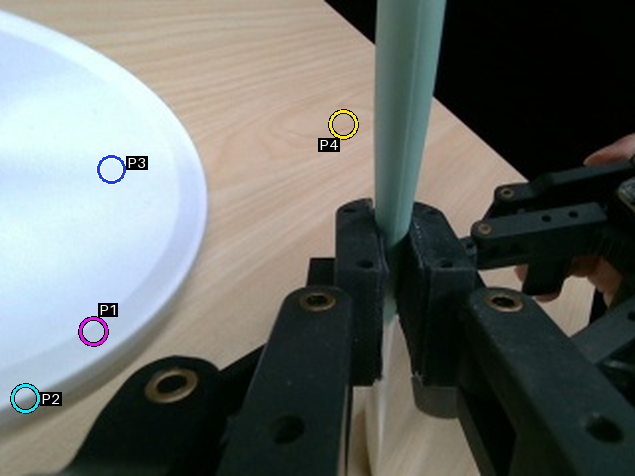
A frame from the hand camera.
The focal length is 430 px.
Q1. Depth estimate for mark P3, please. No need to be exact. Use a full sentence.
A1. Relative to the camera, mark P3 sits at a depth of 20 cm.

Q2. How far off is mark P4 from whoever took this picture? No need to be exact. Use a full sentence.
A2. The range from the camera to mark P4 is 33 cm.

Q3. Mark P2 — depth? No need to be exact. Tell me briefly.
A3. From the lens, mark P2 is about 14 cm away.

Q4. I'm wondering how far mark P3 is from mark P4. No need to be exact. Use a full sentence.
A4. The direct distance between mark P4 and mark P3 works out to 18 cm.

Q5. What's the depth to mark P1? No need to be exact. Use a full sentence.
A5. The photo places mark P1 at a depth of 16 cm.

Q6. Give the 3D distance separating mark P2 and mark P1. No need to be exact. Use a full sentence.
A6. The straight-line distance between mark P2 and mark P1 is 3 cm.

